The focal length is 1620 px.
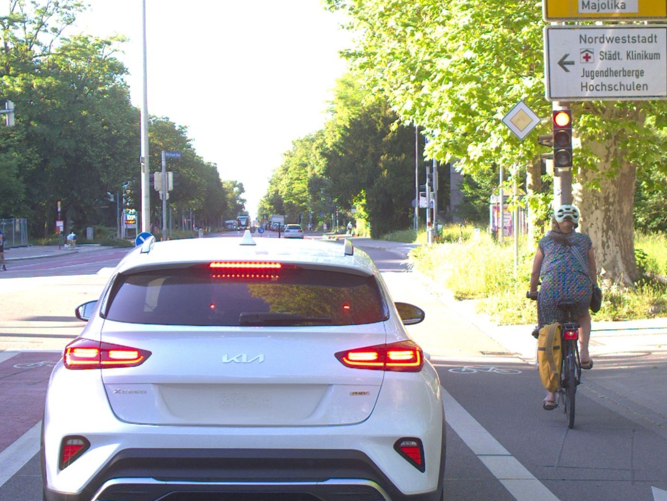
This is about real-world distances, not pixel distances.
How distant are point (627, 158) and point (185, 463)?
67.2 feet

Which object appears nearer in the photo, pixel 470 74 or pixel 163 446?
pixel 163 446

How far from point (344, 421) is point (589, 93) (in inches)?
657

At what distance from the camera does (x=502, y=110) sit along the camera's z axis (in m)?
24.5

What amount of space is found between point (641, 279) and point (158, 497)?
20.3 meters

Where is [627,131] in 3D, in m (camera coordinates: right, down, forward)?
(4.74, -1.90, 26.17)

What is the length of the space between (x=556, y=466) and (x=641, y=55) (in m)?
13.1

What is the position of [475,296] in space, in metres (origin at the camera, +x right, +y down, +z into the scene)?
(2.88, 0.93, 32.92)

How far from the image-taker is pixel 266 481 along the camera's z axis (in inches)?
265

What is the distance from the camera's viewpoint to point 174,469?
668 cm

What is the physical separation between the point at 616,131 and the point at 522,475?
54.5 feet

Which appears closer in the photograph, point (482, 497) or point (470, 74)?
point (482, 497)

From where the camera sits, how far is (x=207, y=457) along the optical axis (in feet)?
21.9

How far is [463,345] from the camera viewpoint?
2154 centimetres

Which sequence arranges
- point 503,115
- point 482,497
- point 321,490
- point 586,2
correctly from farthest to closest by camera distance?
1. point 503,115
2. point 586,2
3. point 482,497
4. point 321,490

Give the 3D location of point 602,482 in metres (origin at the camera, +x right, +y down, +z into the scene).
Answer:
(1.68, 1.44, 10.17)

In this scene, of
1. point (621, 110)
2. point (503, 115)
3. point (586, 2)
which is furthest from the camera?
point (621, 110)

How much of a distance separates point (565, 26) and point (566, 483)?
15498 mm

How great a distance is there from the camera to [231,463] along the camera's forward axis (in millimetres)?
6690

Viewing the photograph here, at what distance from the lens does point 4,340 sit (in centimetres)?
2151

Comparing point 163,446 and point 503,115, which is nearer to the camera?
point 163,446

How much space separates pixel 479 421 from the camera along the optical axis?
13160 mm

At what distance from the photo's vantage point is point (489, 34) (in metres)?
27.2
